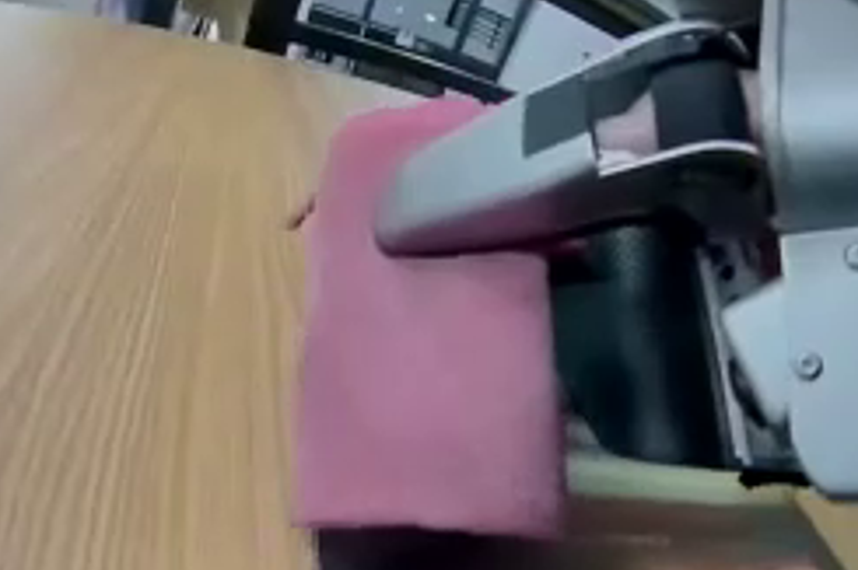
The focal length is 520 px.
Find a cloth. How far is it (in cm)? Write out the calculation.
Position in the image: (421, 365)
Endpoints: (306, 318), (551, 318)
Size in pixels = 551 - 306 = 245 px
True size: about 7.0 cm
Distance from the camera = focal length * true size / size in pixels = 520 * 7.0 / 245 = 14.9 cm
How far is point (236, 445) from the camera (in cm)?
14.6
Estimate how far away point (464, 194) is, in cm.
13.6
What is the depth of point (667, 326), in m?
0.15
